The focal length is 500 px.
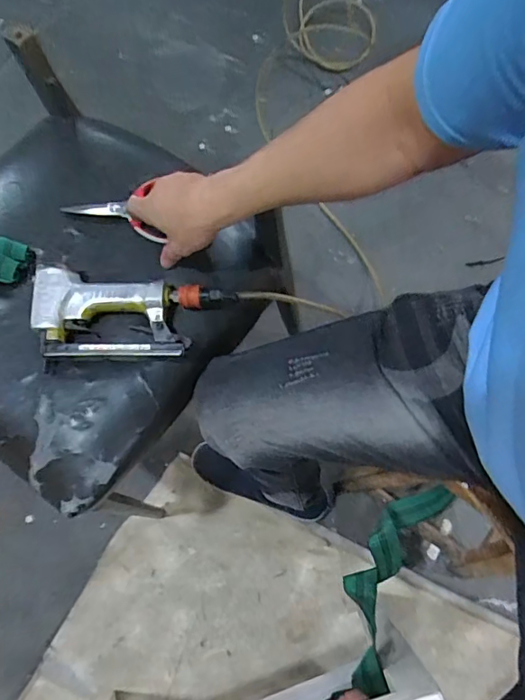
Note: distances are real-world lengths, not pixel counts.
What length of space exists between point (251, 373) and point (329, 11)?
1050 mm

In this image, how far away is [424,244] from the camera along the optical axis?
118.3cm

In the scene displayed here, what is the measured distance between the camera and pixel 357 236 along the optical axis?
1.14m

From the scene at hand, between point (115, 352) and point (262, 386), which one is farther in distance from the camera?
point (115, 352)

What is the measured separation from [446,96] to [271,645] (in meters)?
0.96

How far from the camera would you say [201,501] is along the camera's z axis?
102.7 centimetres

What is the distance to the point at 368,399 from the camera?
0.52m

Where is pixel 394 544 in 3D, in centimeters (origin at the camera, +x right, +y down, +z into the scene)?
(20.1, 29.6, 76.3)

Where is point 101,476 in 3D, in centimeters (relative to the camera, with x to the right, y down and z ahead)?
(-19.8, 15.6, 61.7)

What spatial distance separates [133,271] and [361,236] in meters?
0.63

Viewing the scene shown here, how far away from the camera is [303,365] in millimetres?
542

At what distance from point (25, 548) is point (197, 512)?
14.18 inches

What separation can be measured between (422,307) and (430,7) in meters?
1.32

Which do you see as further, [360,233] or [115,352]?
[360,233]

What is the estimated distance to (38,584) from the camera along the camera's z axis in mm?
1011

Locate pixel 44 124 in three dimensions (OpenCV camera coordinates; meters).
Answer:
(-0.311, -0.322, 0.717)

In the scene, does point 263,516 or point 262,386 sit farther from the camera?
point 263,516

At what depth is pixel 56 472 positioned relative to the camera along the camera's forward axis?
61.2 cm

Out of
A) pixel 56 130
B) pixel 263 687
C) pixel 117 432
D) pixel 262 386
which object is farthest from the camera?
pixel 263 687

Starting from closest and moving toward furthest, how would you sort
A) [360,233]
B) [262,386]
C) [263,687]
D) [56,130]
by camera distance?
1. [262,386]
2. [56,130]
3. [263,687]
4. [360,233]

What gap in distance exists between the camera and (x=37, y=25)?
1.53 meters

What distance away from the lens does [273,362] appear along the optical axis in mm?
554

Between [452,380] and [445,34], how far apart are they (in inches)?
11.25
